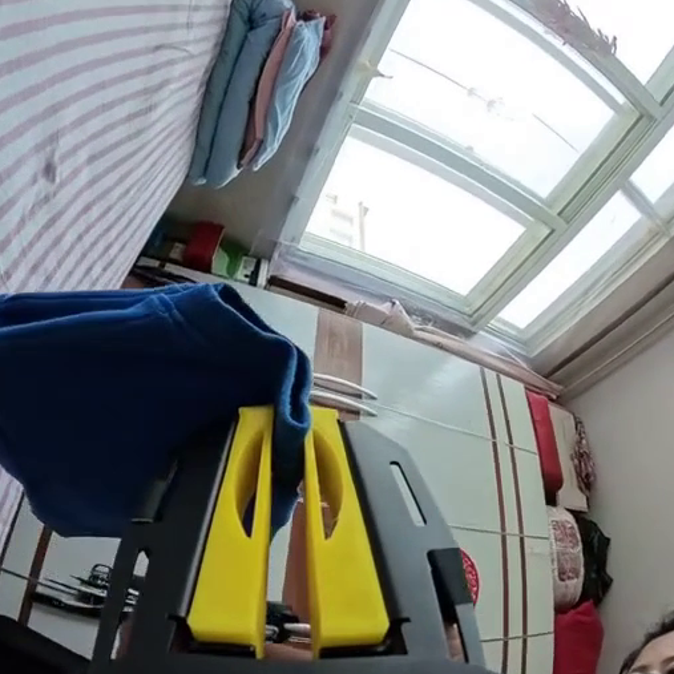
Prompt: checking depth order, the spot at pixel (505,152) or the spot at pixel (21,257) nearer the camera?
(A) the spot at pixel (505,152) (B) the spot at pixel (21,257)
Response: (B)

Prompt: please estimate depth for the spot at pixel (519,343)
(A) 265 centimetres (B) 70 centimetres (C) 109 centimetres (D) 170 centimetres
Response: (A)

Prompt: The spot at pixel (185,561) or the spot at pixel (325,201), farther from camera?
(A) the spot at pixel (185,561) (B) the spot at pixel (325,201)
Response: (B)

